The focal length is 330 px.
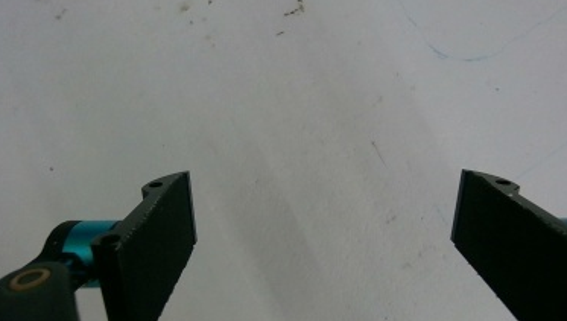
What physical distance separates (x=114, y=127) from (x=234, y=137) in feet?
0.217

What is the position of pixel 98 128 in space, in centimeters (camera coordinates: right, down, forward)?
(-10.2, -1.8, 18.3)

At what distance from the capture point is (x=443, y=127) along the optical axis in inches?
7.79

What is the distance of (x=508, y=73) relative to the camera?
0.205 m

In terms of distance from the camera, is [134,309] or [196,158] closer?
[134,309]

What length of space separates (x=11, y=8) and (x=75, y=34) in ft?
0.120

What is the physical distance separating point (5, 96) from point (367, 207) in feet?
0.685

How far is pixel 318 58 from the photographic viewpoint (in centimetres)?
19.7

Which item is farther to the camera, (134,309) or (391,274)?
(391,274)

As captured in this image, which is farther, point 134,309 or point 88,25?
point 88,25

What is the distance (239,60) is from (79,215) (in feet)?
0.401

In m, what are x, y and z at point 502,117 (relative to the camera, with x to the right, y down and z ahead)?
(0.135, -0.026, 0.201)

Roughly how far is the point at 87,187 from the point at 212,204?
2.66 inches

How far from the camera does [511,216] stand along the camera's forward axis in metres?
0.079

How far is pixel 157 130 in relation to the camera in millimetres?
185

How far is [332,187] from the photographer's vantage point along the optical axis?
0.188 meters

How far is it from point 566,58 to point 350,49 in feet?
0.463

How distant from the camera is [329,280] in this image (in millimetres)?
183

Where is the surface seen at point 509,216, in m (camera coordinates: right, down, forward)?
(0.055, 0.014, 0.079)

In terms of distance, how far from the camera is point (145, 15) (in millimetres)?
192

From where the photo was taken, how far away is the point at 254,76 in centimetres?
19.3
